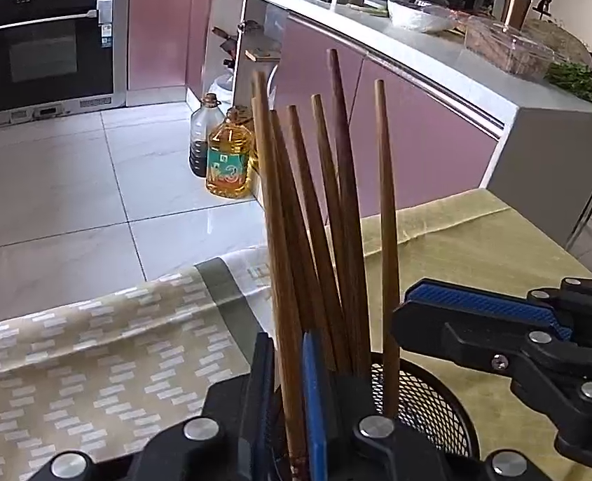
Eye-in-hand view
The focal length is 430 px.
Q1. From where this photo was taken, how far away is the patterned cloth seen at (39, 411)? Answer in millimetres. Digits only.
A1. 213

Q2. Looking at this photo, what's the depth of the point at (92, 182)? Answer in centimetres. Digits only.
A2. 160.8

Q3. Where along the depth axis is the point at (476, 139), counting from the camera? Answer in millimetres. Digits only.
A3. 699

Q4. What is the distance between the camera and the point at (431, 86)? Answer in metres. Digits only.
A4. 0.764

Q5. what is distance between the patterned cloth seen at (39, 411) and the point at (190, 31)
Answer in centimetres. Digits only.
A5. 222.4

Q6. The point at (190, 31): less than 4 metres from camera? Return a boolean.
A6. True

